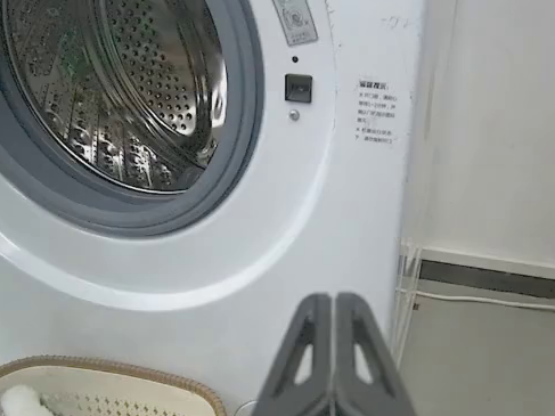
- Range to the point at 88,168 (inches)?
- 27.1 inches.
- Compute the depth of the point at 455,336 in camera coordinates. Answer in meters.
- 0.924 meters.
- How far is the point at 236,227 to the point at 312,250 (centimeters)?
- 8.4 centimeters.
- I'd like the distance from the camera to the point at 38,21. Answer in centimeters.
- 68.5 centimeters.
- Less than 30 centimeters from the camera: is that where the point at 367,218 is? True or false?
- False.
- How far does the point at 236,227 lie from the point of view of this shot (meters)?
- 0.544 meters.
